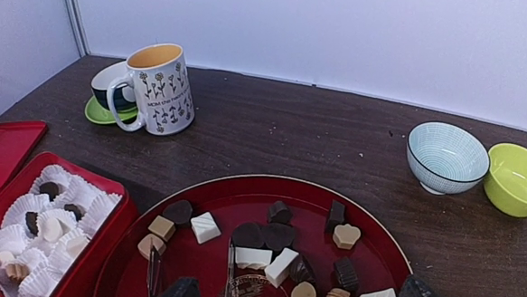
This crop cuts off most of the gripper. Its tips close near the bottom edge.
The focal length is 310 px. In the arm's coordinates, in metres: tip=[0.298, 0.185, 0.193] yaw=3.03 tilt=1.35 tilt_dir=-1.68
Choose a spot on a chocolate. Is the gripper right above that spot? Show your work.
Chocolate: pixel (277, 213)
Going straight down, the gripper lands: below the image
Error right in the image ~ -0.019 m
Error up in the image ~ 0.158 m
Image right, in the arm's axes = (cos(yaw), sin(yaw)) = (cos(3.03), sin(3.03)) = (-0.994, 0.111)
Image up, in the arm's axes = (-sin(yaw), cos(yaw)) = (-0.111, -0.994)
Move = error right * image right + error up * image up = -0.019 * (-0.994, 0.111) + 0.158 * (-0.111, -0.994) = (0.001, -0.159) m
Goal = tip + move = (0.298, 0.185) + (0.001, -0.159) = (0.299, 0.026) m
Distance to move = sqrt(0.001**2 + (-0.159)**2) = 0.159 m
Lined up (within 0.02 m)? 0.159 >= 0.02, so no
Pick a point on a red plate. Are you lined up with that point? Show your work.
Red plate: pixel (239, 199)
Going straight down, the gripper lands: below the image
Error right in the image ~ -0.065 m
Error up in the image ~ 0.190 m
Image right, in the arm's axes = (cos(yaw), sin(yaw)) = (cos(3.03), sin(3.03)) = (-0.994, 0.111)
Image up, in the arm's axes = (-sin(yaw), cos(yaw)) = (-0.111, -0.994)
Move = error right * image right + error up * image up = -0.065 * (-0.994, 0.111) + 0.190 * (-0.111, -0.994) = (0.044, -0.196) m
Goal = tip + move = (0.298, 0.185) + (0.044, -0.196) = (0.342, -0.011) m
Distance to move = sqrt(0.044**2 + (-0.196)**2) = 0.201 m
Lined up (within 0.02 m)? 0.201 >= 0.02, so no
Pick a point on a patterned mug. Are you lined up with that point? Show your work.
Patterned mug: pixel (157, 78)
Going straight down, the gripper lands: below the image
Error right in the image ~ -0.185 m
Error up in the image ~ 0.306 m
Image right, in the arm's axes = (cos(yaw), sin(yaw)) = (cos(3.03), sin(3.03)) = (-0.994, 0.111)
Image up, in the arm's axes = (-sin(yaw), cos(yaw)) = (-0.111, -0.994)
Move = error right * image right + error up * image up = -0.185 * (-0.994, 0.111) + 0.306 * (-0.111, -0.994) = (0.150, -0.325) m
Goal = tip + move = (0.298, 0.185) + (0.150, -0.325) = (0.448, -0.140) m
Distance to move = sqrt(0.150**2 + (-0.325)**2) = 0.358 m
Lined up (within 0.02 m)? 0.358 >= 0.02, so no
